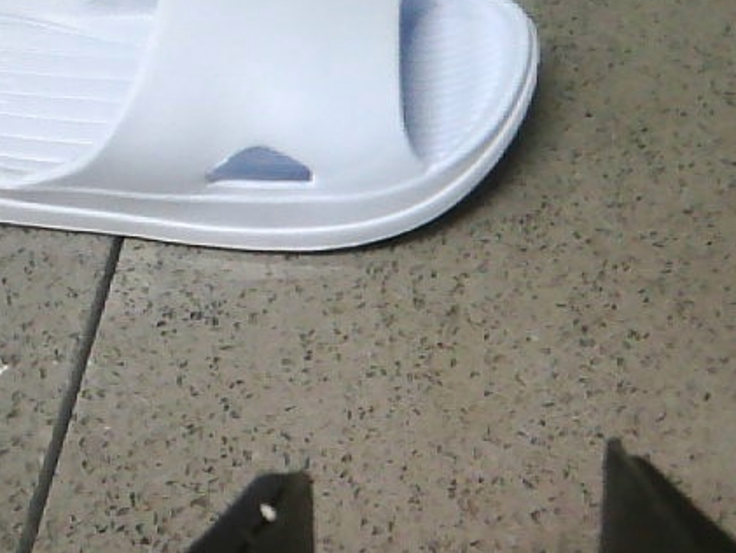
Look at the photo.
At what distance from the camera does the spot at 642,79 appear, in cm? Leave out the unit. 31.7
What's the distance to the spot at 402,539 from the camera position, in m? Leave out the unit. 0.231
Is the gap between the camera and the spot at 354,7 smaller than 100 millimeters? No.
